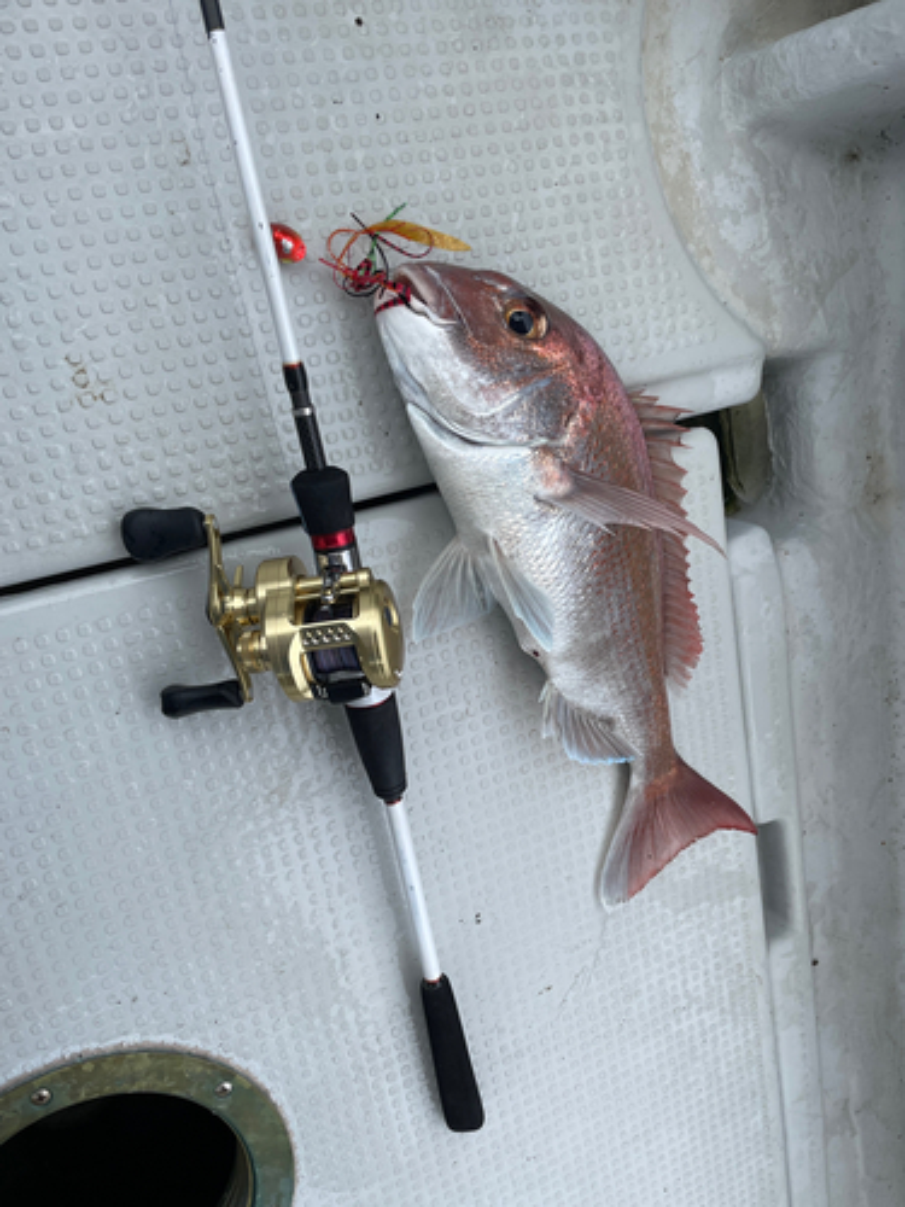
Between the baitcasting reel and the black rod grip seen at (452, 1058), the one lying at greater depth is the black rod grip.
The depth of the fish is 0.614 m.
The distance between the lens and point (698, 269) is 0.730 m.
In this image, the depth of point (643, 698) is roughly 0.673 m.
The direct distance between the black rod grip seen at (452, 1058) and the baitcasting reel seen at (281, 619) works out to 0.272 m.
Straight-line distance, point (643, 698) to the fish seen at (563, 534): 0.112 m.
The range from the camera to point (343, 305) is 0.634 m.
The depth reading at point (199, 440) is 0.617 m.
